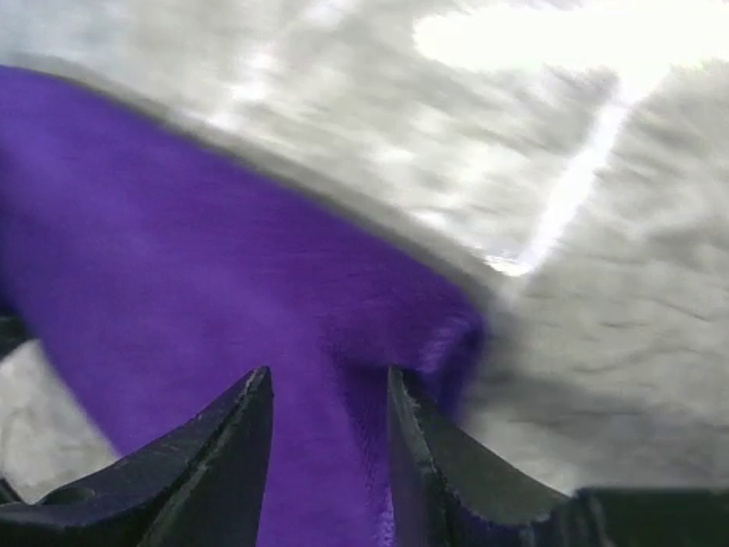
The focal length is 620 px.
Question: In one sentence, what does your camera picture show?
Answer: It shows my dark gripper fingers over a purple cloth that is lying on a shiny, mottled grey surface.

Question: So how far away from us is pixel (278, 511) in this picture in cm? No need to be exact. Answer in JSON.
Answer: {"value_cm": 20}

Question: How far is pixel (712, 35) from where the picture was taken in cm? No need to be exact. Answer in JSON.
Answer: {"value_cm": 11}

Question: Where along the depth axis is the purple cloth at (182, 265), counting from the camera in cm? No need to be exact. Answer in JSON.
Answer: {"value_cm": 21}

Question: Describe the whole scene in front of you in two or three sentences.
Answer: A purple cloth lies on a mottled grey and white surface that has bright, shiny reflections on it. The two dark fingers of my gripper reach in from the bottom of the view, over the cloth. The picture is rather blurry.

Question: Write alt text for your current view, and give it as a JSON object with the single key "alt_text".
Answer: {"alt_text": "Blurry view of two dark gripper fingers above a purple cloth on a mottled grey surface with bright reflections"}

